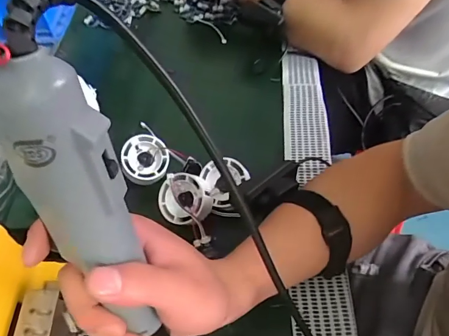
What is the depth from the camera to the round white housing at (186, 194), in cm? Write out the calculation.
Opposite edges: (157, 199), (213, 199)
Real span parallel to the image plane ≈ 5.9 cm
Span in the image = 213 - 157 = 56 px
Focal length ≈ 390 px
Distance = focal length · real span / span in the image = 390 · 5.9 / 56 = 41.1 cm
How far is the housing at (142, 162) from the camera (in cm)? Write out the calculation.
Opposite edges: (144, 133), (144, 185)
Real span parallel to the image plane ≈ 6.1 cm
Span in the image = 185 - 133 = 52 px
Distance = focal length · real span / span in the image = 390 · 6.1 / 52 = 45.8 cm
